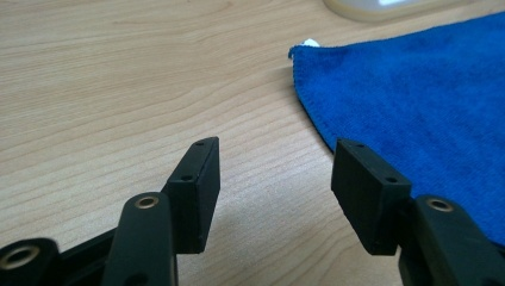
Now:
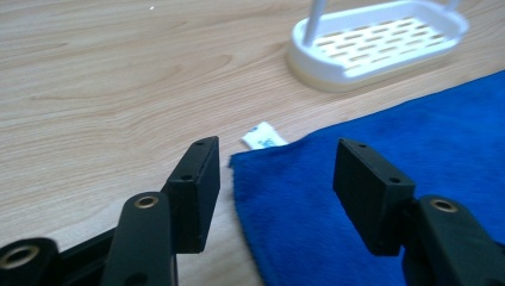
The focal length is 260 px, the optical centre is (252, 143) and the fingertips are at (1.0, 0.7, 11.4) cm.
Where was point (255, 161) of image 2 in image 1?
[309, 54]
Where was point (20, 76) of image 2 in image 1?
[102, 8]
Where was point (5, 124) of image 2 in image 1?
[99, 39]
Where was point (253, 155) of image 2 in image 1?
[307, 50]
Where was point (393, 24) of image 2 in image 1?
out of view
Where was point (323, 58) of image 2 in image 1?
out of view
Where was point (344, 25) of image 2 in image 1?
out of view
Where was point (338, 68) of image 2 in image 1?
out of view
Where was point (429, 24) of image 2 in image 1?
out of view
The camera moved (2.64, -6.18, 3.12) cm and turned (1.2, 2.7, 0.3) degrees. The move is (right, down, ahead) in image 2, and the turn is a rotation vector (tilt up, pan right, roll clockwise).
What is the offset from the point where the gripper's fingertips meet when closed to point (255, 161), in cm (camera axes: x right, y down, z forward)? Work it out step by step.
In image 1: (309, 54)
Lens distortion: small
Corrected for the turn = (309, 54) rotated by (-1.2, -2.7, -0.3) degrees = (295, 61)
Disparity in y = 61 - 161 = -100 px
Pixels from centre = 61 - 143 = -82 px
Depth = (focal length * move down - pixels from centre * move ahead) / disparity = (260 * (-6.18) - (-82) * 3.12) / (-100) = (-1606.8 - (-255.84)) / (-100) = -1350.96 / (-100) = 13.5 cm
Right of the camera = (x - centre x) * depth / focal length = (255 - 252) * 13.5 / 260 = 0.2 cm
Down from the camera = (y - centre y) * depth / focal length = (161 - 143) * 13.5 / 260 = 0.9 cm
Offset = (right, down, depth) - fingertips = (0.2, 0.9, 13.5) - (1.0, 0.7, 11.4) = (-0.8, 0.2, 2.1) cm
Would the fingertips close on that exact spot? no
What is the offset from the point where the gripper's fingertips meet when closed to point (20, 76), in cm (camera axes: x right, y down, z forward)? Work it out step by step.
In image 1: (102, 8)
Lens distortion: small
Corrected for the turn = (102, 8) rotated by (-1.2, -2.7, -0.3) degrees = (86, 12)
Disparity in x = 86 - 20 = 66 px
Pixels from centre = 86 - 252 = -166 px
Depth = (focal length * move right - pixels from centre * move ahead) / disparity = (260 * 2.64 - (-166) * 3.12) / 66 = (686.4 - (-517.92)) / 66 = 1204.32 / 66 = 18.2 cm
Right of the camera ≈ -16.5 cm
Down from the camera ≈ -4.7 cm
Offset = (right, down, depth) - fingertips = (-16.5, -4.7, 18.2) - (1.0, 0.7, 11.4) = (-17.5, -5.4, 6.8) cm
Would the fingertips close on that exact spot? no
